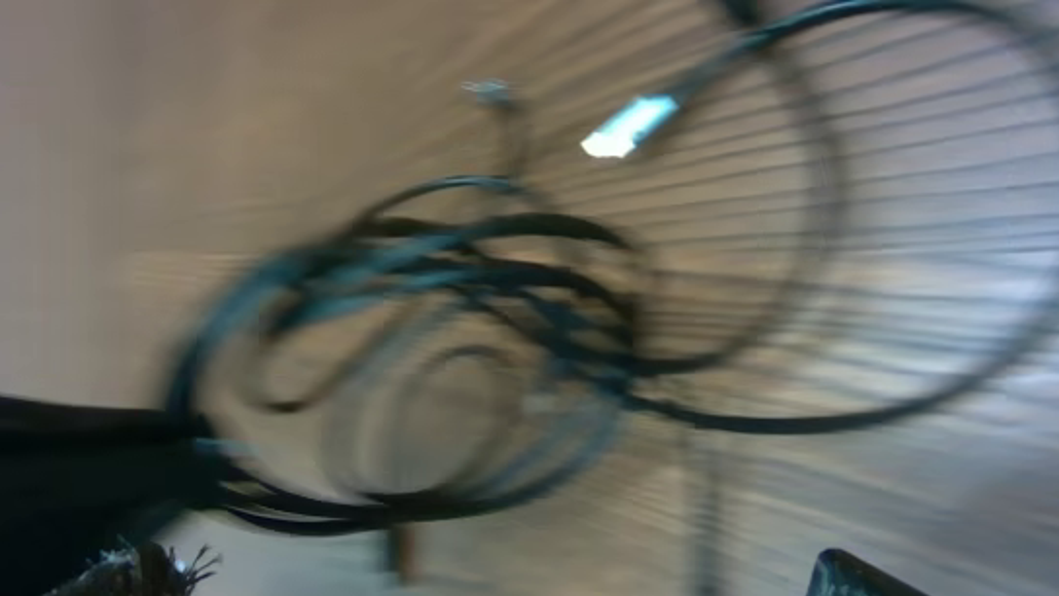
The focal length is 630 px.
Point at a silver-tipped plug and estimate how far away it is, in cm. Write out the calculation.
Pixel: (618, 137)
Edge pixels: (594, 156), (668, 96)
Size in pixels = √((668 − 594)² + (156 − 96)²) = 95 px
Physical size ≈ 3.9 cm
Distance = focal length × physical size ÷ size in pixels = 630 × 3.9 ÷ 95 = 25.9 cm
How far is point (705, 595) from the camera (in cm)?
23.7
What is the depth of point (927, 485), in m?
0.19
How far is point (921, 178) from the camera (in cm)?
19.1
